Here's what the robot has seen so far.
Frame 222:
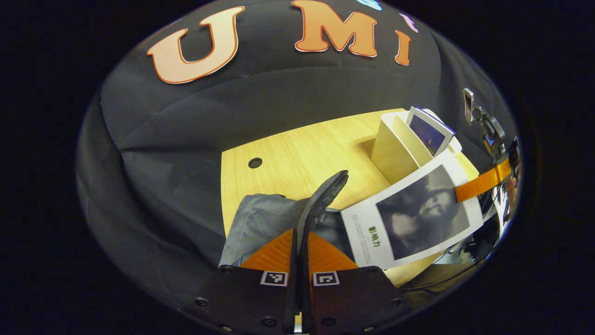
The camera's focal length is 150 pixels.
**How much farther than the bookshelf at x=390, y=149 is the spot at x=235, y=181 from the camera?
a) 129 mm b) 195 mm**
a)

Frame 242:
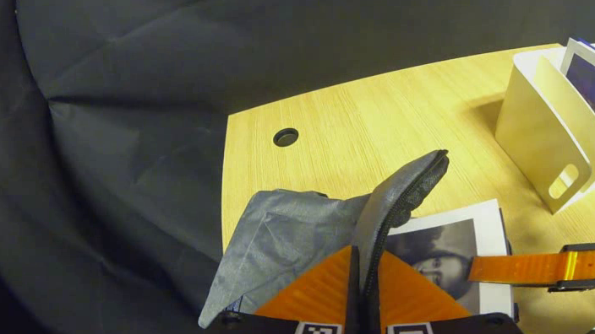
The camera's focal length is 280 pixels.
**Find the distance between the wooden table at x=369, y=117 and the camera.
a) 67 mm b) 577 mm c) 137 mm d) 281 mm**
b)

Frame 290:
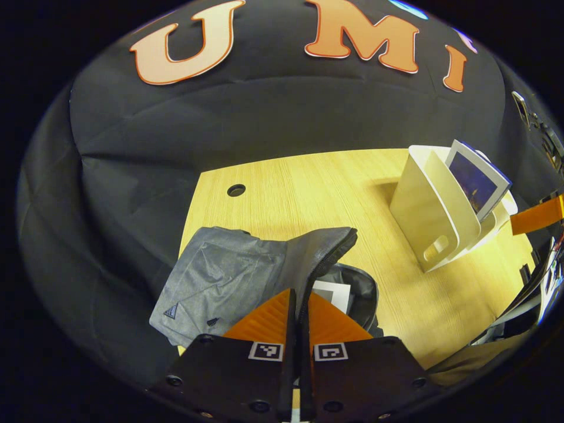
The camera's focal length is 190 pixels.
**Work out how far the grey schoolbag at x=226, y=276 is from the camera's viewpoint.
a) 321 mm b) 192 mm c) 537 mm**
a)

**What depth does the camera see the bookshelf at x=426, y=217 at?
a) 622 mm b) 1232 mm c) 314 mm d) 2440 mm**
c)

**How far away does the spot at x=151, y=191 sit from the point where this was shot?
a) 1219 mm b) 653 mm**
b)

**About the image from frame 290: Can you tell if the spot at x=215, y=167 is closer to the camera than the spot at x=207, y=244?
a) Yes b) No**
b)

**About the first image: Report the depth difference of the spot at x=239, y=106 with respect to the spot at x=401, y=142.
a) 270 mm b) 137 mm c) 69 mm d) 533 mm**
b)

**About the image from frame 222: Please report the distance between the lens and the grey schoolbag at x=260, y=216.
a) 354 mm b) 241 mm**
a)

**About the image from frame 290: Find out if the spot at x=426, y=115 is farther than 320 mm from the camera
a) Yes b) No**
a)

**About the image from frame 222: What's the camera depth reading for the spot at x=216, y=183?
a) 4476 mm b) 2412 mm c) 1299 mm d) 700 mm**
d)

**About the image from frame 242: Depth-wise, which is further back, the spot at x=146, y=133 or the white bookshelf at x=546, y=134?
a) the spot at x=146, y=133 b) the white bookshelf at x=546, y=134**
a)

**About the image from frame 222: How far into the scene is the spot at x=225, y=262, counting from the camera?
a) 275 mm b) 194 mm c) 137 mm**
a)

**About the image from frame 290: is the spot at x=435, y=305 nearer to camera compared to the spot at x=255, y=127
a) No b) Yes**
b)

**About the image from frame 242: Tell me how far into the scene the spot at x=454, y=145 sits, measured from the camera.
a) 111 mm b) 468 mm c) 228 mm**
b)

